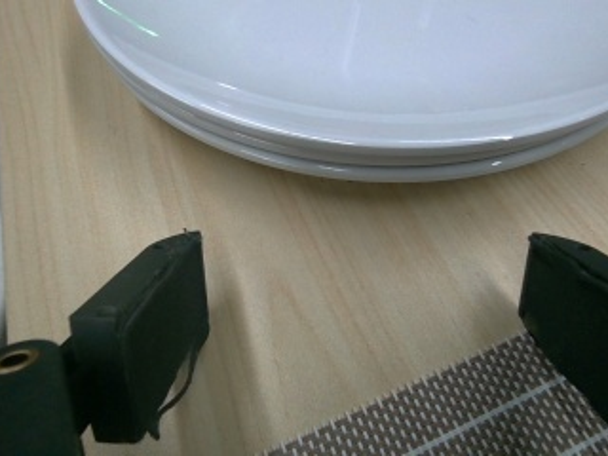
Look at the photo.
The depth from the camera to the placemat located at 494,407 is 9 cm.
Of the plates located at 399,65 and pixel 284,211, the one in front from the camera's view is pixel 284,211.
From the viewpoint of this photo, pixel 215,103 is 10 cm away.
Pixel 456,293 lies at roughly 10 cm from the camera.
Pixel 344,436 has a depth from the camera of 9 cm.
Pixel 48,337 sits 10 cm from the camera.
